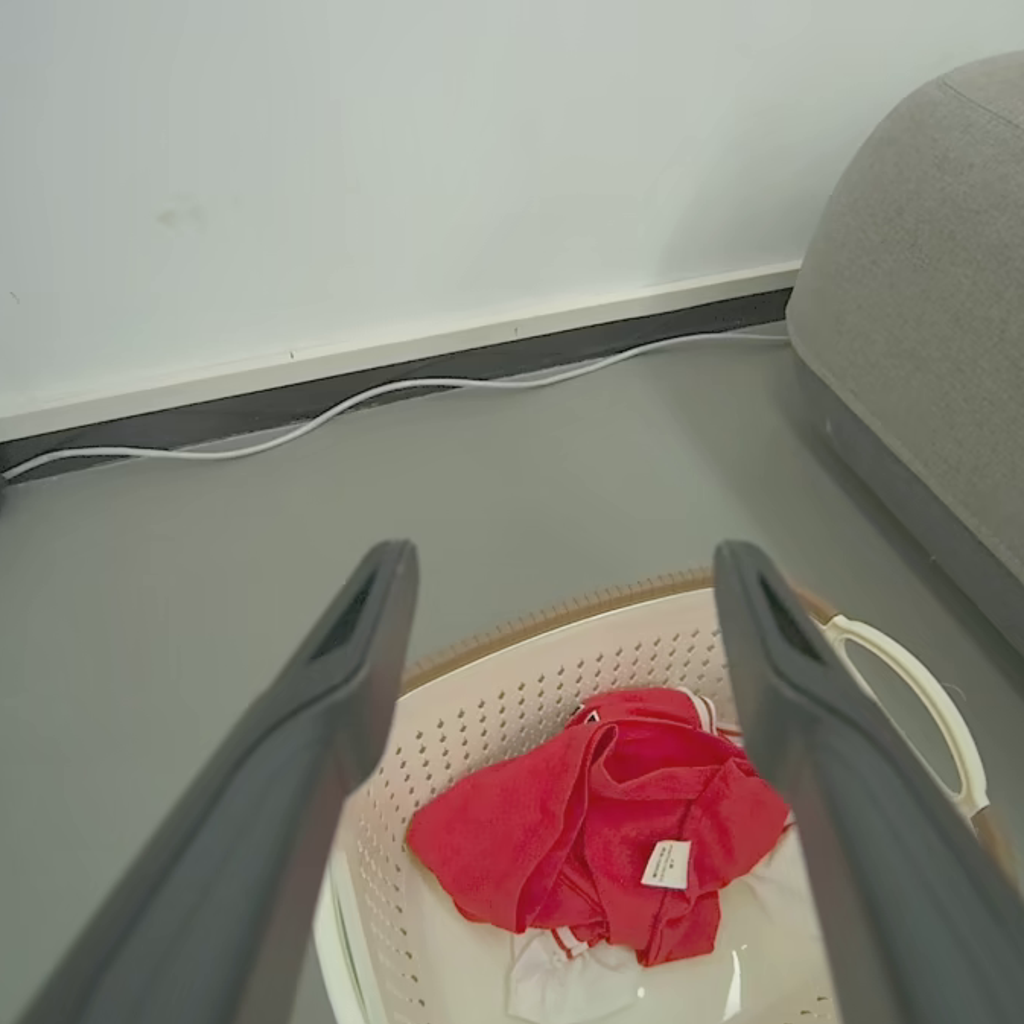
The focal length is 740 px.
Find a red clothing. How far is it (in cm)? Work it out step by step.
Position in the image: (536, 834)
Endpoints: (539, 747), (694, 954)
Apparent span = sqrt((694 - 539)**2 + (954 - 747)**2) = 259 px
True span ~ 13.3 cm
Distance from the camera = focal length * true span / apparent span = 740 * 13.3 / 259 = 38.0 cm
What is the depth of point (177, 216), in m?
0.48
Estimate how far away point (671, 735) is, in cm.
38.9
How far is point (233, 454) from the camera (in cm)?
58.7
